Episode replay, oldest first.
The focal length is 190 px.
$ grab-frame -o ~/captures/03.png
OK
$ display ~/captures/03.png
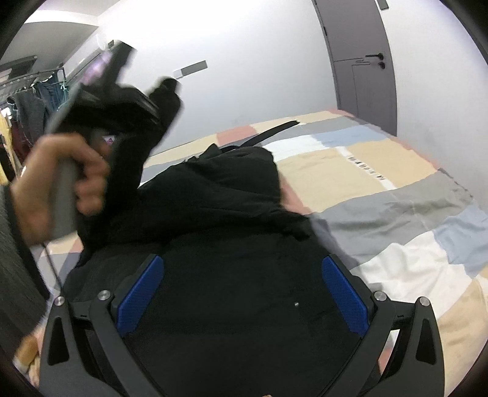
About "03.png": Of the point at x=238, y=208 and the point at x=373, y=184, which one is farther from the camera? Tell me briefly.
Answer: Farther: the point at x=373, y=184
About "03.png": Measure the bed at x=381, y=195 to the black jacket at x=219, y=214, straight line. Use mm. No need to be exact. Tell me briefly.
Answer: About 321 mm apart.
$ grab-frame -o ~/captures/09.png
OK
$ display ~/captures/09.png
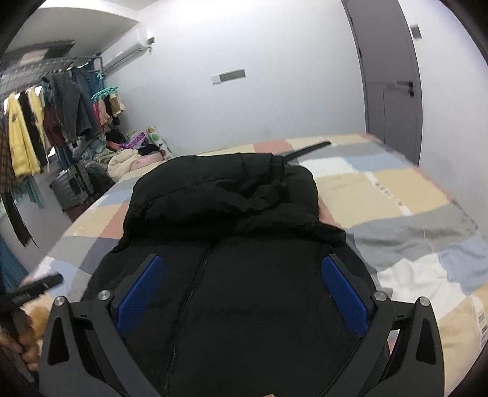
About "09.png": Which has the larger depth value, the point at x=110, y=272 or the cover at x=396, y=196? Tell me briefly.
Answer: The cover at x=396, y=196 is more distant.
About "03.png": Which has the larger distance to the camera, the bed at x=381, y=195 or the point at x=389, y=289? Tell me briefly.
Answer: The bed at x=381, y=195, it's more distant.
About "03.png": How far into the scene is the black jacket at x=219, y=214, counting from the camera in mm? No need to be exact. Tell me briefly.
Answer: Looks like 297 mm.
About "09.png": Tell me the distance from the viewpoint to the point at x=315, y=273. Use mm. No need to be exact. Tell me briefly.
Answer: Its depth is about 264 mm.
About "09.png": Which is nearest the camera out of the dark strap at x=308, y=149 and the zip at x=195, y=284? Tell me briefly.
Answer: It's the zip.
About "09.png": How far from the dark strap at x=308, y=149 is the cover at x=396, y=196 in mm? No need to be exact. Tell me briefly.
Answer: My estimate is 470 mm.
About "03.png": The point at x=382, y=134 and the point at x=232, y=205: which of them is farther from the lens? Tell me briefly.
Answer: The point at x=382, y=134, it's more distant.
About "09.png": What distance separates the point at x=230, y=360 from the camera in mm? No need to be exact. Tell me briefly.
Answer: I'd say 157 mm.
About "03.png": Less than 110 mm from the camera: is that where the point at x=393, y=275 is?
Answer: No
